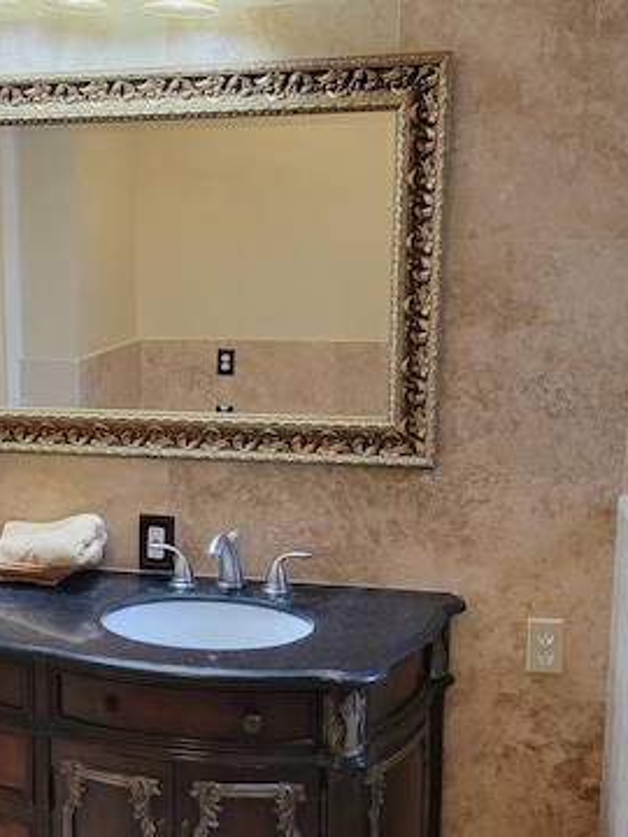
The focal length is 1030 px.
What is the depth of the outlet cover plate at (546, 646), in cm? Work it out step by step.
Endpoints: (545, 617), (544, 674)
Real size ~ 11.9 cm
Size in pixels = sqrt((545 - 544)**2 + (674 - 617)**2) = 57 px
Distance = focal length * real size / size in pixels = 1030 * 11.9 / 57 = 215.0 cm
